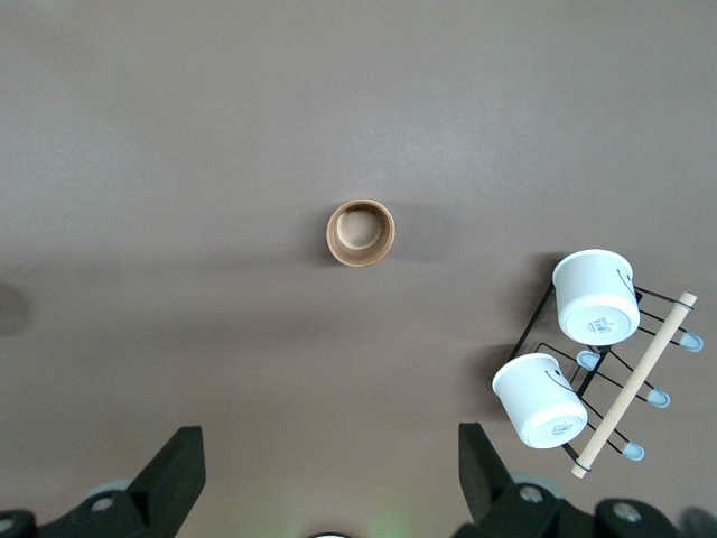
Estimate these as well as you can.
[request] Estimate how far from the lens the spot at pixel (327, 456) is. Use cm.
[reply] 70.0 cm
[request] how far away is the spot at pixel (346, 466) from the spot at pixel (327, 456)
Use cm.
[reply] 3.6 cm
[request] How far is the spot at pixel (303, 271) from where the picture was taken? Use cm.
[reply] 64.3 cm
